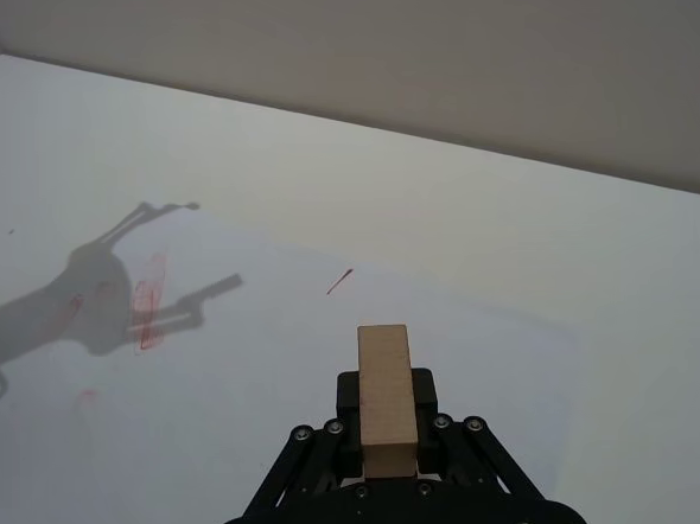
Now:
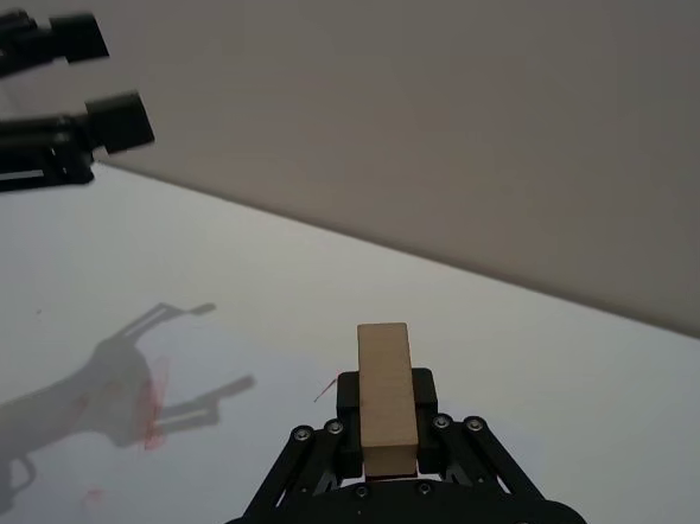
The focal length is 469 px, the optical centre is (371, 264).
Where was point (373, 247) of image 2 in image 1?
[375, 130]
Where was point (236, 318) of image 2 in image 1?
[222, 215]
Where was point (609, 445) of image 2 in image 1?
[657, 329]
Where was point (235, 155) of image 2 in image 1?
[213, 38]
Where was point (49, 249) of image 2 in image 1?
[20, 159]
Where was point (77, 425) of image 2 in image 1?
[53, 334]
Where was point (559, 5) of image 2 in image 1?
out of view
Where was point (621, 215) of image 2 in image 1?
[678, 51]
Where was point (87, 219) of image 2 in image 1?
[59, 125]
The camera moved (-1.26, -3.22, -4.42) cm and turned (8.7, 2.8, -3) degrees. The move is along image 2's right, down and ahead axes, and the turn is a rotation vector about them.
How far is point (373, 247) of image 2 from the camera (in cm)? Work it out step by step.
In image 1: (375, 130)
Lens distortion: small
Without the rotation = (375, 130) rotated by (-8.7, -2.8, 3) degrees = (357, 204)
Parallax in y = 204 − 247 = -43 px
Pixels from centre = 204 − 264 = -60 px
Depth = (focal length × move down − pixels from centre × move ahead) ÷ parallax = (469 × (-3.22) − (-60) × (-4.42)) ÷ (-43) = (-1510.18 − 265.2) ÷ (-43) = -1775.38 ÷ (-43) = 41.3 cm
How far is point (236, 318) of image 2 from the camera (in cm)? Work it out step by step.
In image 1: (222, 215)
Lens distortion: small
Without the rotation = (222, 215) rotated by (-8.7, -2.8, 3) degrees = (198, 278)
Parallax in y = 278 − 318 = -40 px
Pixels from centre = 278 − 264 = 14 px
Depth = (focal length × move down − pixels from centre × move ahead) ÷ parallax = (469 × (-3.22) − 14 × (-4.42)) ÷ (-40) = (-1510.18 − (-61.88)) ÷ (-40) = -1448.3 ÷ (-40) = 36.2 cm
